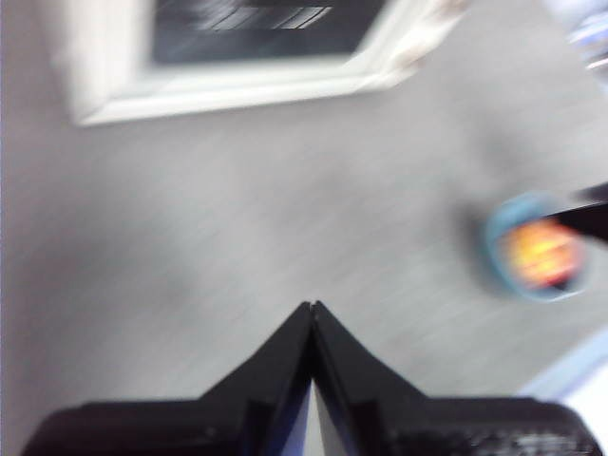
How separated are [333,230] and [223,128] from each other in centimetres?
15.4

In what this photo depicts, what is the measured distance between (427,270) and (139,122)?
32.9 cm

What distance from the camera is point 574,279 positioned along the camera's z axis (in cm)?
49.1

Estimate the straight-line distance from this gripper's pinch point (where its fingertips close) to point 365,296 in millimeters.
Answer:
310

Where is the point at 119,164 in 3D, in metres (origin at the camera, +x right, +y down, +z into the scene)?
(-0.172, -0.057, 0.387)

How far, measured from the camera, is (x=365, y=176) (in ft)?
1.606

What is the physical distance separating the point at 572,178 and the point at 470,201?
0.212m

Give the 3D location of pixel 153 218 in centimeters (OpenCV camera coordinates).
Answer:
(-13.8, -0.9, 37.9)

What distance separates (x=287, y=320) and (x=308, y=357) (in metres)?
0.012

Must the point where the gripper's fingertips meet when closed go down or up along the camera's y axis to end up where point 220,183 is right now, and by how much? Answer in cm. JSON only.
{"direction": "up", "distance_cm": 7.3}

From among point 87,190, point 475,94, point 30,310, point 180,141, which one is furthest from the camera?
point 475,94

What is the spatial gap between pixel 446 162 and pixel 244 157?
0.863 ft

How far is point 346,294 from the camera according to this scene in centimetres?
41.9

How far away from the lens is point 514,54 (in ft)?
2.317

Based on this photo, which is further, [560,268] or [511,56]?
[511,56]

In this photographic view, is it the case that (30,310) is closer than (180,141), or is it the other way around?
(30,310)

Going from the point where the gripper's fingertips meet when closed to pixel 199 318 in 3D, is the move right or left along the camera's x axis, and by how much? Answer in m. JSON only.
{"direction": "left", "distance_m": 0.093}

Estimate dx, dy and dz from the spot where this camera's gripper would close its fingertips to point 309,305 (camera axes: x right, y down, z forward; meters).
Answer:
(-0.002, -0.005, 0.014)

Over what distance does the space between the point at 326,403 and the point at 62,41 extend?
0.454 m

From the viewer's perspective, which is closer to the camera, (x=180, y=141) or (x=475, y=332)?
(x=180, y=141)

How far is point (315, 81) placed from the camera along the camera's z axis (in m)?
0.466

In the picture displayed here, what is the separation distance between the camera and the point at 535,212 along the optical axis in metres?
0.516

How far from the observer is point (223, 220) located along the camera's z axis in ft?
1.323

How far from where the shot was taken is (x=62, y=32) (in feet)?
1.373

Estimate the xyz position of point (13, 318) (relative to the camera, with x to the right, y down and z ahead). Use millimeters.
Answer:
(-213, 65, 311)

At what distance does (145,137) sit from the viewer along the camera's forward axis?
1.337ft

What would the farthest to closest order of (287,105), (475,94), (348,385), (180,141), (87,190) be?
(475,94)
(287,105)
(180,141)
(87,190)
(348,385)
